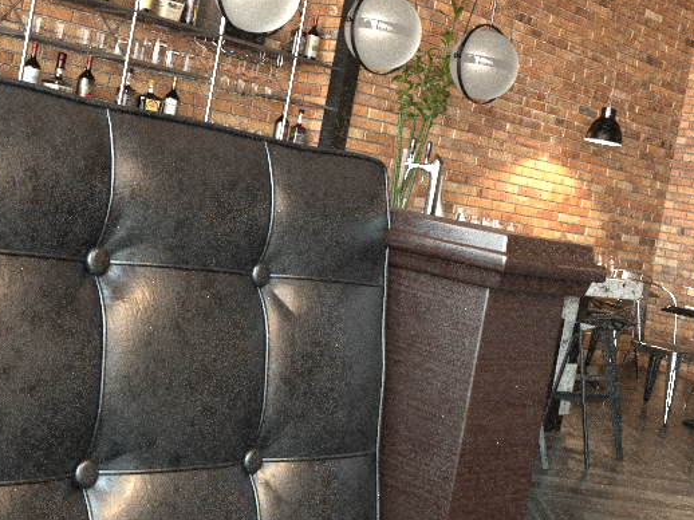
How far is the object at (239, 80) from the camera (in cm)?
700.7
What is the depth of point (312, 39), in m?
7.313
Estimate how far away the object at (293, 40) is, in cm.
722.9
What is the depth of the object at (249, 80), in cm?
708.9
